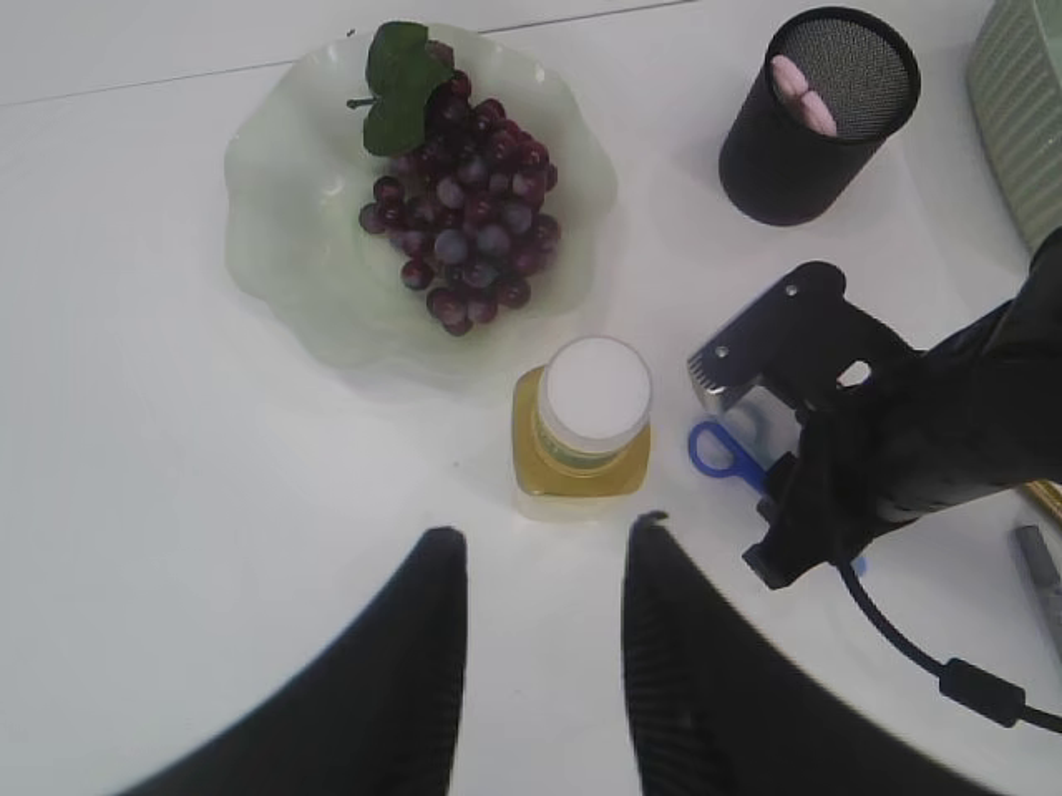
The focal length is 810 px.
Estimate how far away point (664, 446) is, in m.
0.485
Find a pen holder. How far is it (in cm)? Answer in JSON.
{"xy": [784, 169], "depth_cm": 46.3}
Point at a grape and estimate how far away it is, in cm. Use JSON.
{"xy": [452, 247], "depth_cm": 43.5}
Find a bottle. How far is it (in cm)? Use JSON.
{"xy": [581, 407], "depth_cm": 27.9}
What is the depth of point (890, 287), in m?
0.513
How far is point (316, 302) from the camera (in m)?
0.470
